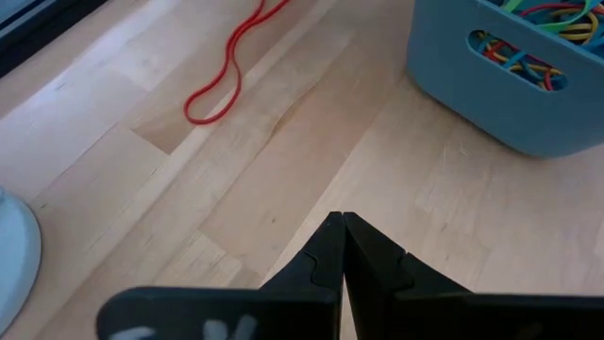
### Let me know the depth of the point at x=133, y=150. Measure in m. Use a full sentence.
The camera sees the point at x=133, y=150 at a depth of 0.192 m.

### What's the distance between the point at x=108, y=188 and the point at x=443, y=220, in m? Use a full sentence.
The direct distance between the point at x=108, y=188 and the point at x=443, y=220 works out to 0.197 m.

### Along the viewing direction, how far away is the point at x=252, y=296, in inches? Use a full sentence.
From where the picture was taken, the point at x=252, y=296 is about 1.4 in away.

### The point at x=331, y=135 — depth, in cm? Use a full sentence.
The estimated depth of the point at x=331, y=135 from the camera is 19.7 cm.

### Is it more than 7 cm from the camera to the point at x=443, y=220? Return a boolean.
True

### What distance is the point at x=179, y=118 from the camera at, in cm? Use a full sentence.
The camera is separated from the point at x=179, y=118 by 20.2 cm.

